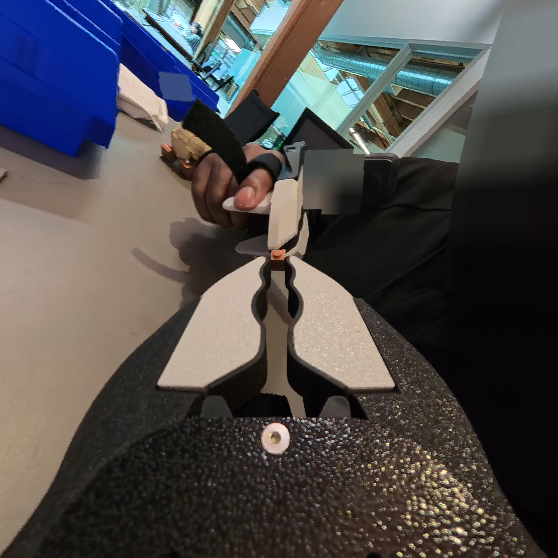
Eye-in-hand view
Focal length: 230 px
Operator: Find the distance between the grey table seen at (75,256) and the camera. Roughly is fine.
Robot: Approx. 6 in
Operator: How far is the small brown one-stud brick seen at (277,262) from the white folded cloth seen at (141,99)? Roughly is fine.
Robot: Approx. 17 in
Operator: Would you say pixel (433,256) is behind pixel (90,374), depth-wise, from the camera's view?
Robot: Yes
